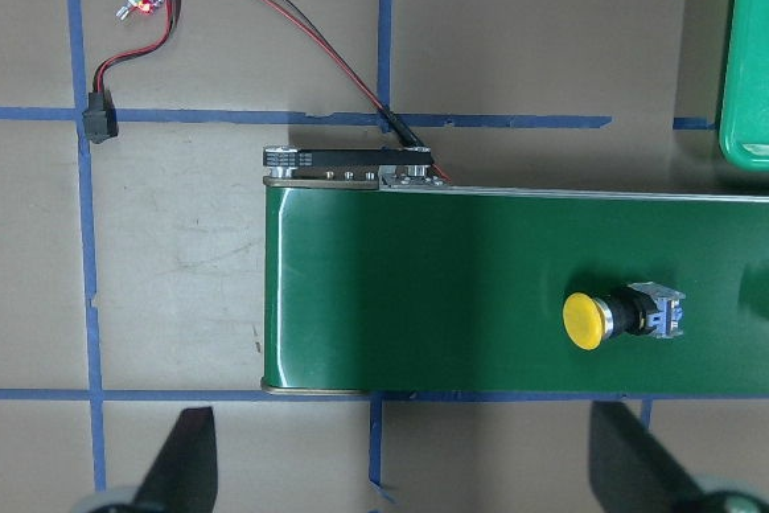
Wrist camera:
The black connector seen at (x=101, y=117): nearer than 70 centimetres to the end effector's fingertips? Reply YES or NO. YES.
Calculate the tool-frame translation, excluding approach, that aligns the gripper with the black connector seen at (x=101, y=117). 20.5 centimetres to the left and 8.4 centimetres up.
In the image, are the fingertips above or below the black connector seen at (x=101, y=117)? Below.
